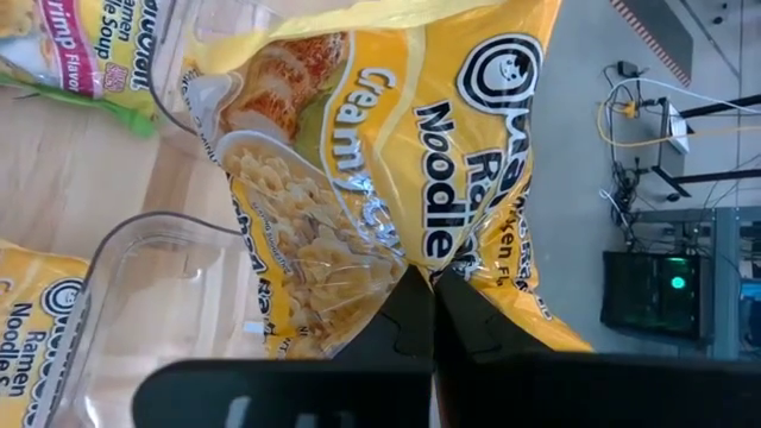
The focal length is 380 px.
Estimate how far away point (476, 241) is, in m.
0.10
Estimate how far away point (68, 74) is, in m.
0.24
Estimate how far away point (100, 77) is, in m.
0.25
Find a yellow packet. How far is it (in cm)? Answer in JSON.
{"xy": [363, 123], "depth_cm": 9.9}
